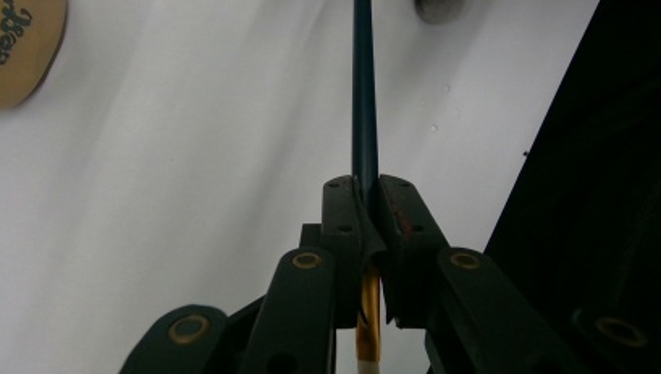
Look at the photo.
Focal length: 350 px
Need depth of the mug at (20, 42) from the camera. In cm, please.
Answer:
15.5
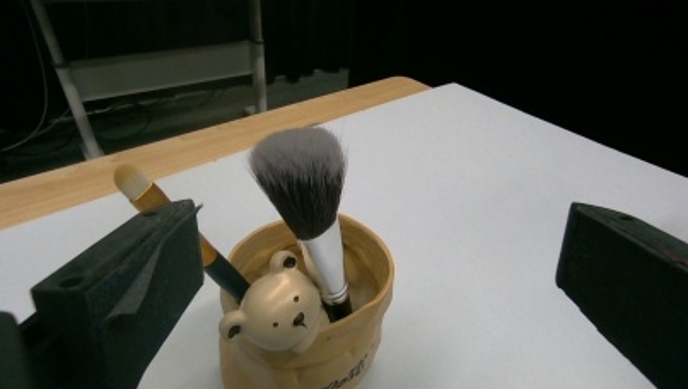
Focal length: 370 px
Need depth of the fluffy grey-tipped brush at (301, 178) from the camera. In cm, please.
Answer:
8.7
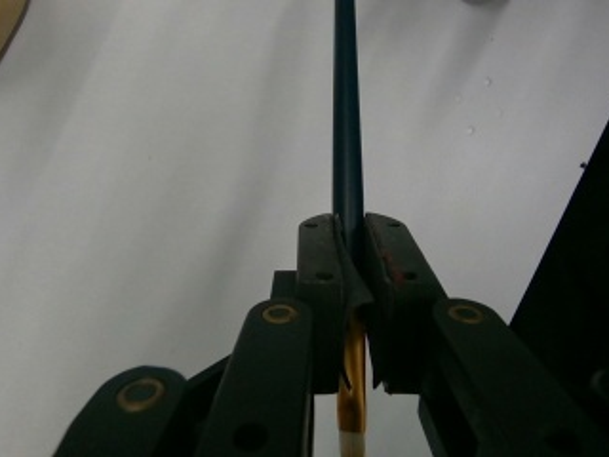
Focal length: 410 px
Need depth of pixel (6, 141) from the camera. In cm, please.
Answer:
18.1
